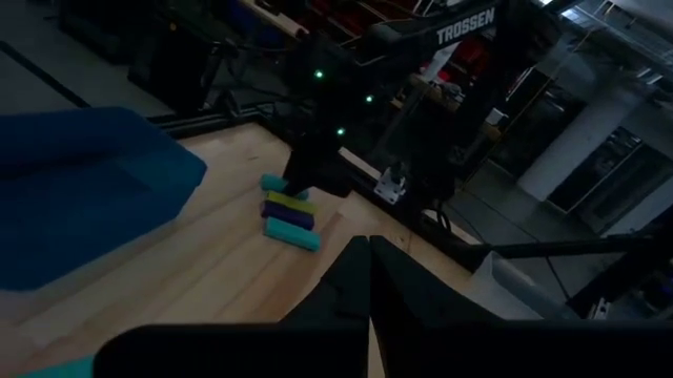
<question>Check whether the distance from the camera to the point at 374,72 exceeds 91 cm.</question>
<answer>no</answer>
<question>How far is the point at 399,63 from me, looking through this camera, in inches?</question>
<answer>It's about 17.2 in away.</answer>
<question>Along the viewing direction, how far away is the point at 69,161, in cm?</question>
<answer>It's about 33.7 cm away.</answer>
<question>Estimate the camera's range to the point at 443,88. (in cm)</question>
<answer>Somewhere near 250.8 cm.</answer>
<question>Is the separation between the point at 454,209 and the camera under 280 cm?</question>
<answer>no</answer>
